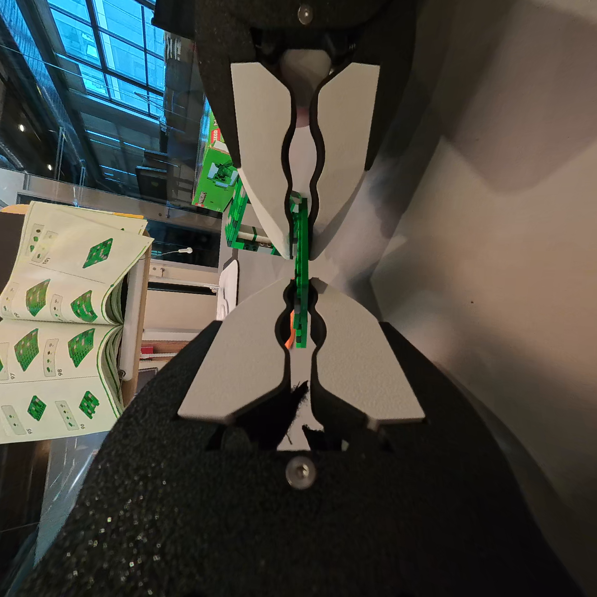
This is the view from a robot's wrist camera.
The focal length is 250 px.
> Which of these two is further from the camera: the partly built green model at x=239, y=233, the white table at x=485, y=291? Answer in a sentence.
In terms of distance to the camera, between the partly built green model at x=239, y=233 and the white table at x=485, y=291 the larger belongs to the partly built green model.
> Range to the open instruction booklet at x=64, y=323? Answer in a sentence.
Relative to the camera, the open instruction booklet at x=64, y=323 sits at a depth of 38.8 centimetres.
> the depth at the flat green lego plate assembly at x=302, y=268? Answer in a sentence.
From the lens, the flat green lego plate assembly at x=302, y=268 is about 11.5 centimetres away.
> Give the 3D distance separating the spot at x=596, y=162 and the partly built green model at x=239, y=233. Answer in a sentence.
Measured in 3D, the distance from the spot at x=596, y=162 to the partly built green model at x=239, y=233 is 24.0 centimetres.
